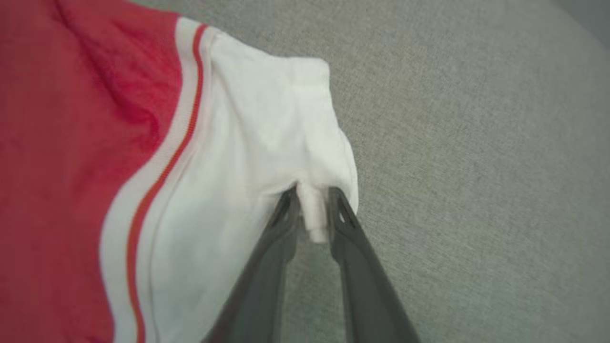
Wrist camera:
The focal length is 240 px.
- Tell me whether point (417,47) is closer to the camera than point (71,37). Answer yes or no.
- no
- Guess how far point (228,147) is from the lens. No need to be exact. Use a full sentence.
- The estimated depth of point (228,147) from the camera is 10 centimeters.
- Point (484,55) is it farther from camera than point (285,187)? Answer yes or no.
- yes
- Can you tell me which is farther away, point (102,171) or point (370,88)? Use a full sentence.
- From the camera's viewpoint, the farther of point (102,171) and point (370,88) is point (370,88).
